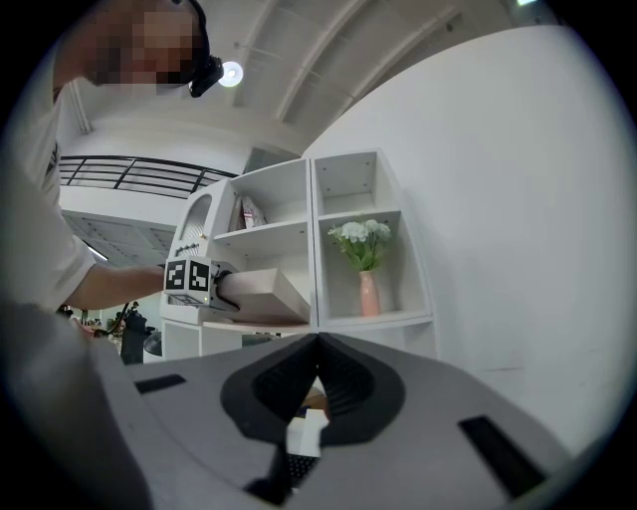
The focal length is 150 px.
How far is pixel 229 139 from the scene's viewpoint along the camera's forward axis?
2702mm

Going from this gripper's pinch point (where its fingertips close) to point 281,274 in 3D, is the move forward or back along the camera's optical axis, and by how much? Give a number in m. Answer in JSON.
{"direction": "forward", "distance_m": 0.212}

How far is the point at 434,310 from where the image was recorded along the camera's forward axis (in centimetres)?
29.6

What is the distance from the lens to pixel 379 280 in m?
0.554

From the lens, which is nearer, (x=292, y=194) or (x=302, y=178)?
(x=302, y=178)

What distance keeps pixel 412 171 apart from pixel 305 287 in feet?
2.328

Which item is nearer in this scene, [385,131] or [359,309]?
[359,309]

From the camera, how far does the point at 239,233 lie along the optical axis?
0.490 metres

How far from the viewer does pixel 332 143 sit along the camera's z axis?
4.358 feet

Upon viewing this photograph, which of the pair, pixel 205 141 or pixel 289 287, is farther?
pixel 205 141

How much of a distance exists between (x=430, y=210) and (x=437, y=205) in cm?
3.3

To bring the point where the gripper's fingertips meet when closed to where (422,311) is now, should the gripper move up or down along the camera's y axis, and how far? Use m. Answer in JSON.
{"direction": "down", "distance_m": 0.082}

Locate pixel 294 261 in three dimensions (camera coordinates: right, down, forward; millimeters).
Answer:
(-117, 29, 664)

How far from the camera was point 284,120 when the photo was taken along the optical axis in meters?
3.429

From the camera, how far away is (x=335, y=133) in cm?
133.3

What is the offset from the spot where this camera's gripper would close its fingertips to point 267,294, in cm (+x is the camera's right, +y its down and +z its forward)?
(-9.8, 2.5, 17.7)

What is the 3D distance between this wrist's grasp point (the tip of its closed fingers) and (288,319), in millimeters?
311

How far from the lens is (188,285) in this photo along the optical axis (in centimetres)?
19.7

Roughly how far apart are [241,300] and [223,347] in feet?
1.142

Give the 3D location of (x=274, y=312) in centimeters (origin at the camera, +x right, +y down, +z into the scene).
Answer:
(-11.4, 14.2, 35.0)

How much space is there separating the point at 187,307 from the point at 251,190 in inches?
23.33

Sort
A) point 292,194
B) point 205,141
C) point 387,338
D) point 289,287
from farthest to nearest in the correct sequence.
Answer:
point 205,141 > point 292,194 > point 387,338 > point 289,287

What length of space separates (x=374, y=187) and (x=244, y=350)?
0.743 meters

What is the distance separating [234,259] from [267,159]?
3.740 metres

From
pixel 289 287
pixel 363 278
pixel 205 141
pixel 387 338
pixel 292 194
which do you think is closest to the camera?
pixel 289 287

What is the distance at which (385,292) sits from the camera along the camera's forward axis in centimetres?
53.4

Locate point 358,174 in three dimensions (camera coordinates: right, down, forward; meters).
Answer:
(0.176, -0.367, 0.628)
